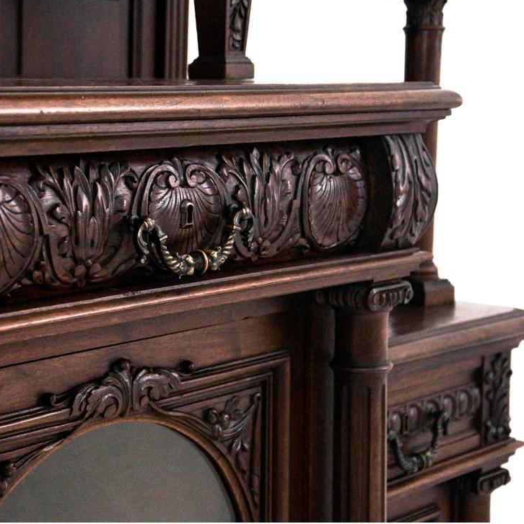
### The recessed wood panel at column 70, row 29 and the metal hardware at column 196, row 258: which is further from the camera?
Probably the recessed wood panel.

### Is the spot at pixel column 16, row 419 nearer than 0.6 m to the camera or not?
Nope.

### What distance separates the spot at pixel column 27, row 259 from the camera in m?
About 1.23 m from the camera.

### How far is the spot at pixel column 94, row 366 from me, looking through this camera in m?
The camera is 1.34 m from the spot at pixel column 94, row 366.

### Find the depth of the spot at pixel column 36, row 100. Report lengths in m.
Roughly 1.18 m.

### How far is the metal hardware at column 196, row 258 away from the recessed wood panel at column 70, row 29 in m?
Straight line: 0.62 m.

